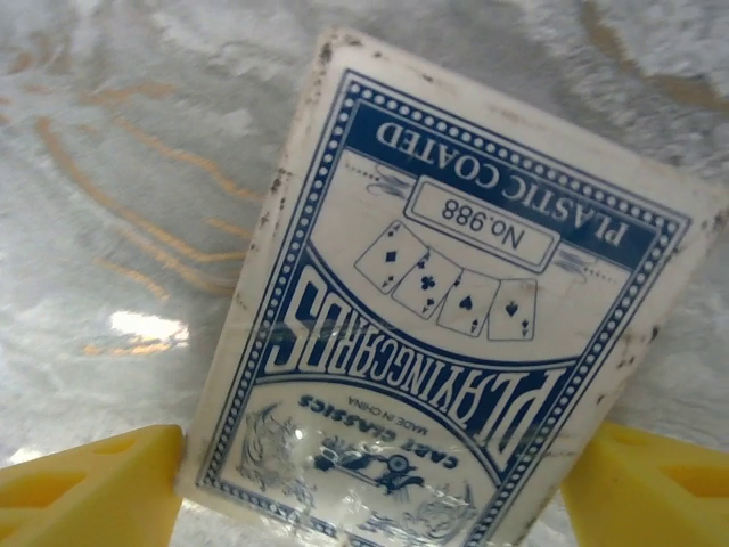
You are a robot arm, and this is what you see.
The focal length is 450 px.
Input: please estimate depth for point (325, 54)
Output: 6.4 centimetres
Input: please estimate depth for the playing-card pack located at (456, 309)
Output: 7.1 centimetres
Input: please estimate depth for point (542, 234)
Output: 6.7 centimetres
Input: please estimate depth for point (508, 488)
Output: 7.9 centimetres
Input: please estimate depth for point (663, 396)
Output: 9.1 centimetres
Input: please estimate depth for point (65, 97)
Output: 8.7 centimetres
